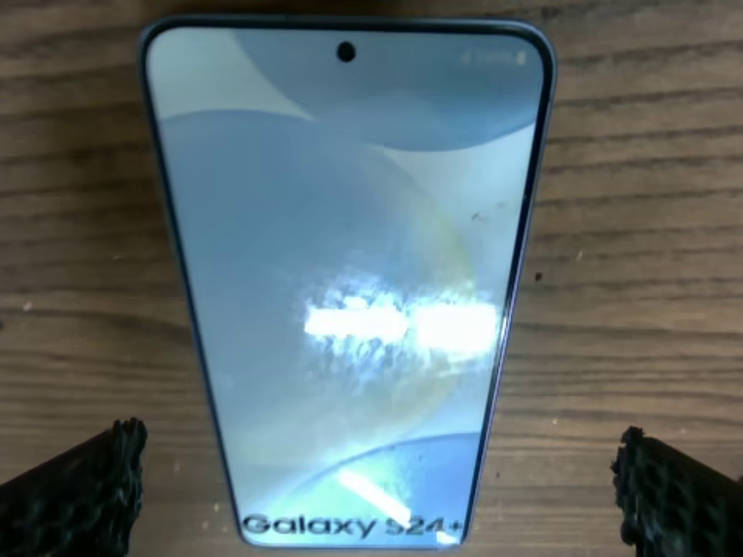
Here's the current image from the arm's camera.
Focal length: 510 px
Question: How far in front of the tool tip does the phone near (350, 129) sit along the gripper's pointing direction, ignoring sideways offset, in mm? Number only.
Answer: 23

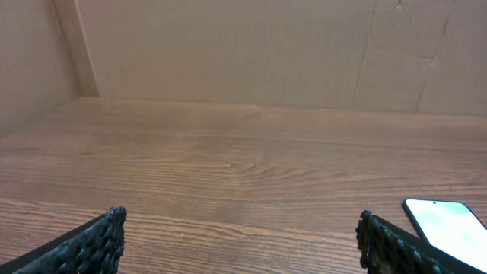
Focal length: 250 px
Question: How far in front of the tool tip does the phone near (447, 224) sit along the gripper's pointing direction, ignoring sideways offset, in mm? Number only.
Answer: 144

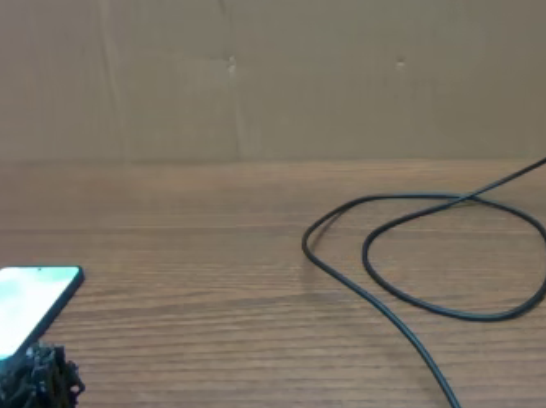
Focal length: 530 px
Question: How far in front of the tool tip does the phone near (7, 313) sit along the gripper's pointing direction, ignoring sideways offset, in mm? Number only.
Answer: 240

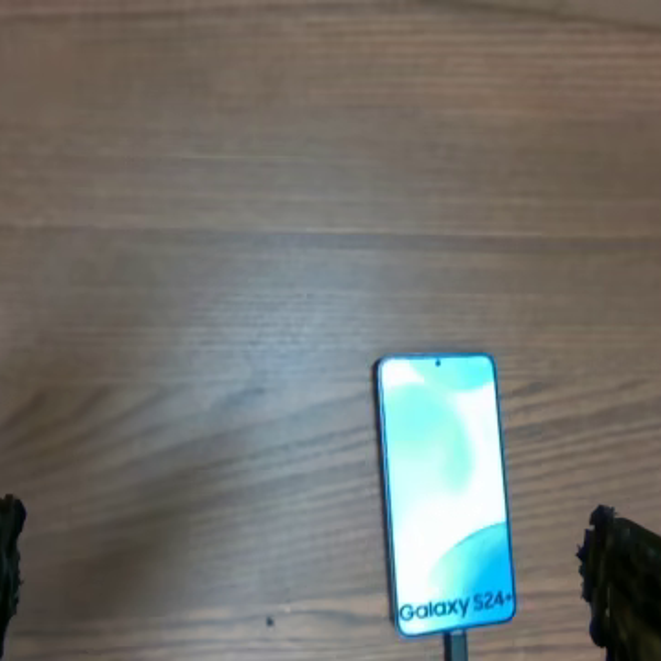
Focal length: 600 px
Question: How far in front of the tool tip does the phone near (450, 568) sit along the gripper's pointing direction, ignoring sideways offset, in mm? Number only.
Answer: 177

